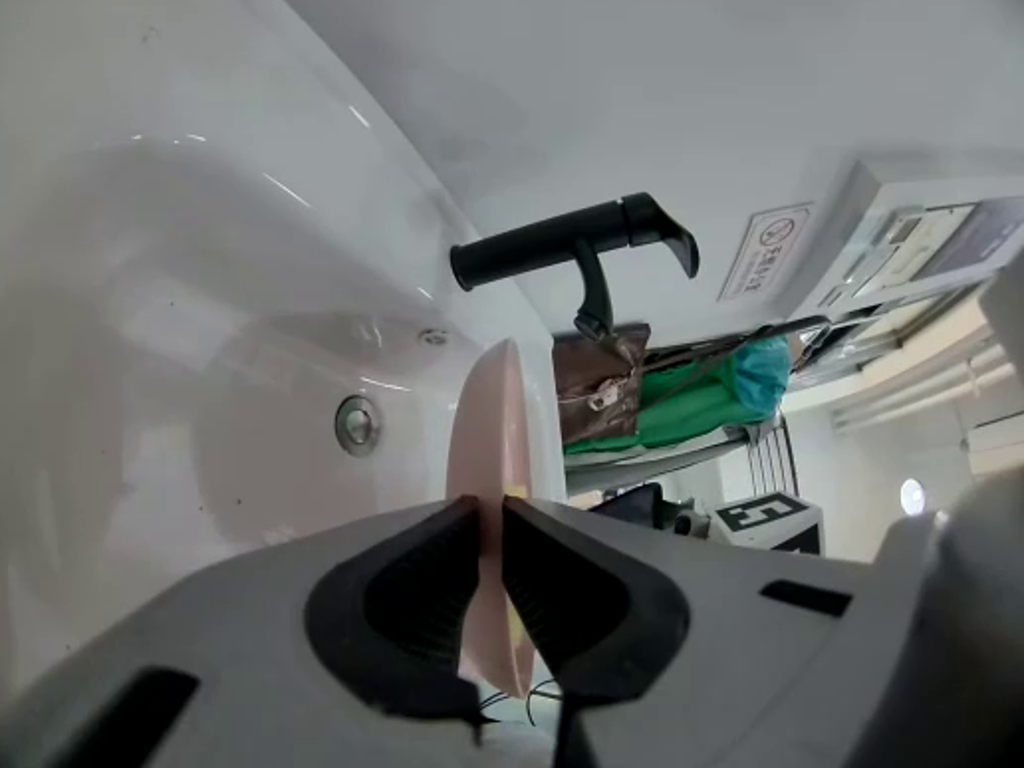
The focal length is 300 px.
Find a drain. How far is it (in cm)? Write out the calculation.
Pixel: (360, 425)
Edges: (357, 395), (357, 455)
Size in the image = 455 − 395 = 60 px
True size ≈ 6.0 cm
Depth = focal length × true size ÷ size in the image = 300 × 6.0 ÷ 60 = 30.0 cm
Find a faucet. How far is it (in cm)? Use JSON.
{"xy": [582, 247], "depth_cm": 22.4}
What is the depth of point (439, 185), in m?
0.255
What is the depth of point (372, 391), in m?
0.312
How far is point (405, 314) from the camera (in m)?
0.242
